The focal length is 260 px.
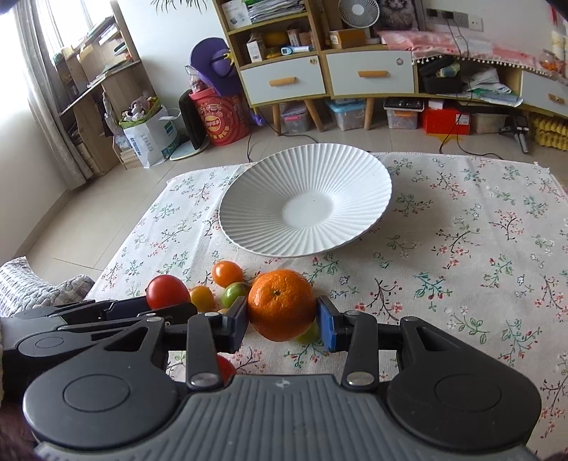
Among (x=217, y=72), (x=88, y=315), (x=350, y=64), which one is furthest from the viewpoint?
(x=217, y=72)

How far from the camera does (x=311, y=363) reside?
0.207 meters

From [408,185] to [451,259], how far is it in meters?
0.132

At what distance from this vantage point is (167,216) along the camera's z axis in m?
0.428

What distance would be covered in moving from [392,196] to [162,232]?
34.9 cm

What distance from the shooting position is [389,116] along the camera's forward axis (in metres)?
1.028

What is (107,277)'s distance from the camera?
1.192 feet

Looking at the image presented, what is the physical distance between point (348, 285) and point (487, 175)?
283 millimetres

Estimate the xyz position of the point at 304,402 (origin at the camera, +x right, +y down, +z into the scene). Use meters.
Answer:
(0.005, 0.035, 0.049)

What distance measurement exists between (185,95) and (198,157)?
35.9 cm

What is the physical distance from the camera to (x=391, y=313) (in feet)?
0.720

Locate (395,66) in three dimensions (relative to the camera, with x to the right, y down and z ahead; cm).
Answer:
(45.7, -70.2, 81.6)

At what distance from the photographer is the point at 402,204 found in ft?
1.003

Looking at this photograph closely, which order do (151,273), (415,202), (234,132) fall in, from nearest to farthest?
(415,202) → (151,273) → (234,132)

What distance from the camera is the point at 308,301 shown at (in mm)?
129

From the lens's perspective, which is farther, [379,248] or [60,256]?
[60,256]

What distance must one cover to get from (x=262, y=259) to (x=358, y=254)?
0.108 metres

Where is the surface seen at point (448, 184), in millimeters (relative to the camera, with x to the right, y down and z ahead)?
(232, -78, 308)

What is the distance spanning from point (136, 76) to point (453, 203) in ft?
6.381

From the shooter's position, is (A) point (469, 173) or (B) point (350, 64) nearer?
(A) point (469, 173)

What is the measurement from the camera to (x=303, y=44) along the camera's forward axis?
0.945m

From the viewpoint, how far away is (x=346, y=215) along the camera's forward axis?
29.0cm

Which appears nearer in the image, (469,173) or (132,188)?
(469,173)
